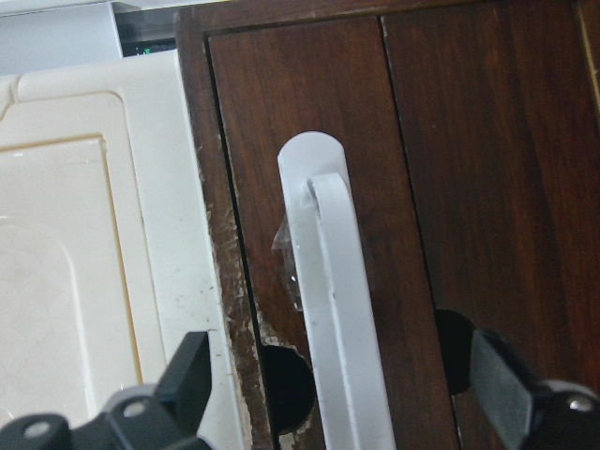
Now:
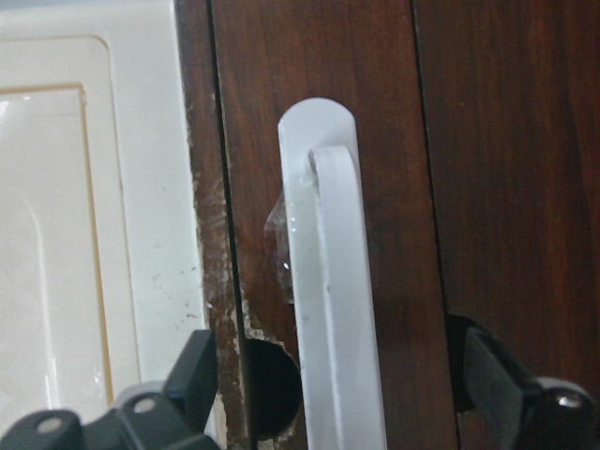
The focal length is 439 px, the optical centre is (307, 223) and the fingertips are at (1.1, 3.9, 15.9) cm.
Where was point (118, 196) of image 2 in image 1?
[140, 229]
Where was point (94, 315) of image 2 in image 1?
[125, 337]
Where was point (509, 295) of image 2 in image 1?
[488, 289]
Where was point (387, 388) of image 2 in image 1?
[389, 378]
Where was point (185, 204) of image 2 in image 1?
[200, 232]
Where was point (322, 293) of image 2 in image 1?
[328, 300]
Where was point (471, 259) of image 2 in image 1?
[452, 260]
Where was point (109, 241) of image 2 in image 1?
[135, 270]
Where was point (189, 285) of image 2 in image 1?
[209, 303]
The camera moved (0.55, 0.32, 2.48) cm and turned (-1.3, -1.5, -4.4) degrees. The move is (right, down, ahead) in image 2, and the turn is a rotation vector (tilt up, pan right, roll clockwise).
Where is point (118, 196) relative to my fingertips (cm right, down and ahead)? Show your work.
Same point in image 1: (140, 229)
Lens distortion: small
Without the rotation = (140, 229) rotated by (1.3, 1.5, 4.4) degrees = (153, 207)
Parallax in x = 153 - 118 = 35 px
Pixels from centre = 153 - 307 = -154 px
Depth = (focal length × move right - pixels from centre × move ahead) / parallax = (439 × 0.55 - (-154) × 2.48) / 35 = (241.45 - (-381.92)) / 35 = 623.37 / 35 = 17.8 cm
Right of the camera = (x - centre x) × depth / focal length = (118 - 307) × 17.8 / 439 = -7.7 cm
Down from the camera = (y - centre y) × depth / focal length = (196 - 223) × 17.8 / 439 = -1.1 cm
Offset = (right, down, depth) - fingertips = (-7.7, -1.1, 17.8) - (1.1, 3.9, 15.9) = (-8.8, -5.0, 1.9) cm
Would closing now pinch that exact spot? no
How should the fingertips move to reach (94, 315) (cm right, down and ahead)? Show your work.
Same point in image 1: (125, 337)
Lens distortion: small
Without the rotation = (125, 337) rotated by (1.3, 1.5, 4.4) degrees = (132, 312)
Parallax in x = 132 - 94 = 38 px
Pixels from centre = 132 - 307 = -175 px
Depth = (focal length × move right - pixels from centre × move ahead) / parallax = (439 × 0.55 - (-175) × 2.48) / 38 = (241.45 - (-434)) / 38 = 675.45 / 38 = 17.8 cm
Right of the camera = (x - centre x) × depth / focal length = (94 - 307) × 17.8 / 439 = -8.6 cm
Down from the camera = (y - centre y) × depth / focal length = (315 - 223) × 17.8 / 439 = 3.7 cm
Offset = (right, down, depth) - fingertips = (-8.6, 3.7, 17.8) - (1.1, 3.9, 15.9) = (-9.7, -0.2, 1.9) cm
Would closing now pinch that exact spot? no
